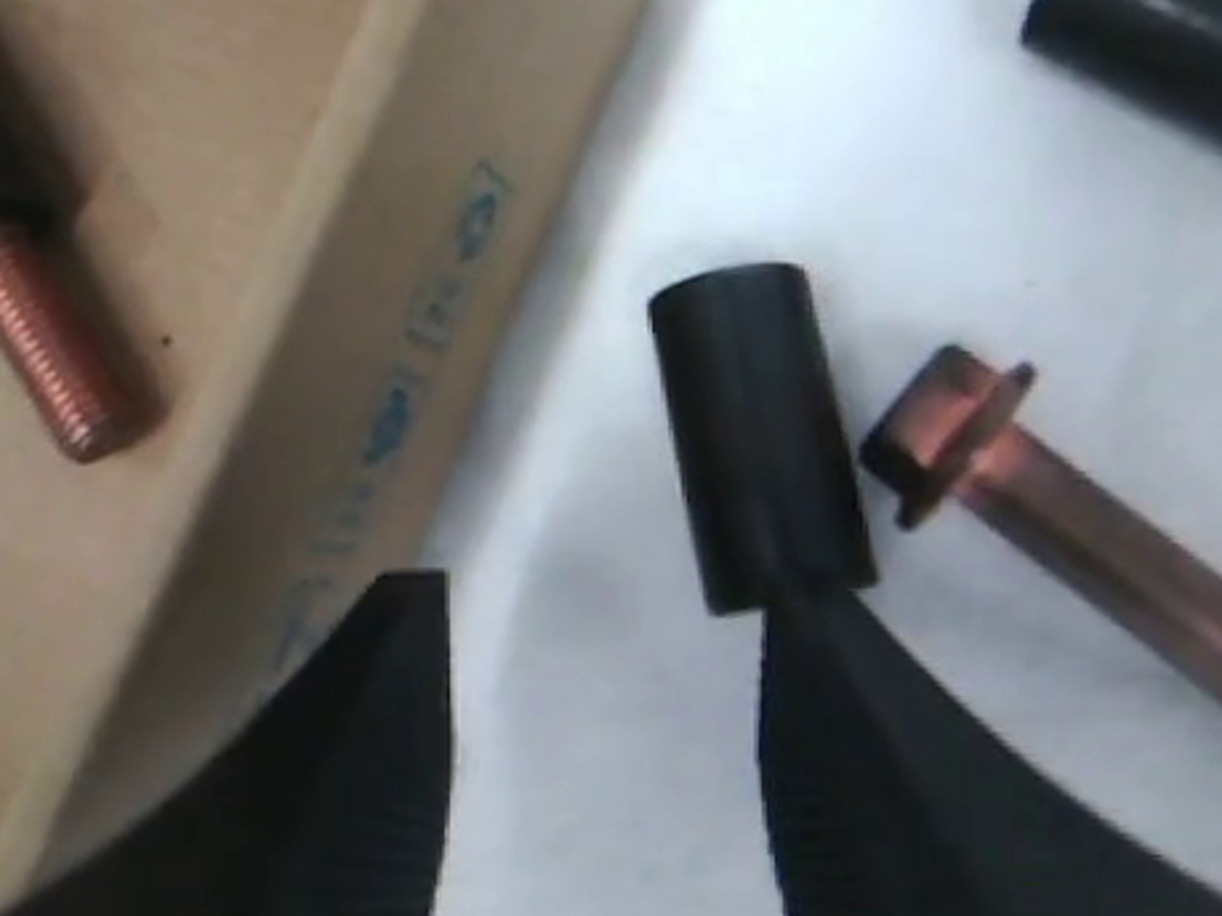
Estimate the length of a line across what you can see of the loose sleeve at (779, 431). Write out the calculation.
Physical span ≈ 1.7 cm
Edges: (676, 452), (840, 419)
Span in the image = √((840 − 676)² + (452 − 419)²) = 167 px
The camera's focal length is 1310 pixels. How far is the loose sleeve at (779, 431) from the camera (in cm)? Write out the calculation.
Distance from the camera = focal length × physical span ÷ span in the image = 1310 × 1.7 ÷ 167 = 13.3 cm
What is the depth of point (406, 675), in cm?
9.7
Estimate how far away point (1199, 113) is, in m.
0.126
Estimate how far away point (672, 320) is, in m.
0.137
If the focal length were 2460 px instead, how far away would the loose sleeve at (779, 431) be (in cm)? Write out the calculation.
Distance from the camera = focal length × physical span ÷ span in the image = 2460 × 1.7 ÷ 167 = 25.0 cm
